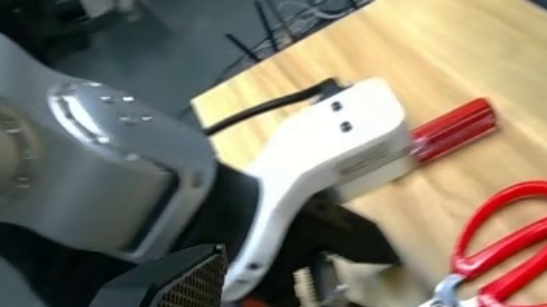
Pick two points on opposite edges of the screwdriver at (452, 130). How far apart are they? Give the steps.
True size ≈ 2.5 cm
Edges: (445, 114), (461, 148)
Size in pixels = √((461 − 445)² + (148 − 114)²) = 38 px
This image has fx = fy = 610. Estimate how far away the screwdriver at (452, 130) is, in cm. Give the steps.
Distance from the camera = focal length × true size / size in pixels = 610 × 2.5 / 38 = 40.1 cm
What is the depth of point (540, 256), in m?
0.330
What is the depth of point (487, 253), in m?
0.341
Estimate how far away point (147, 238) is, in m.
0.240
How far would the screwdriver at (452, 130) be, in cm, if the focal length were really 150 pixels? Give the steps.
Distance from the camera = focal length × true size / size in pixels = 150 × 2.5 / 38 = 9.9 cm
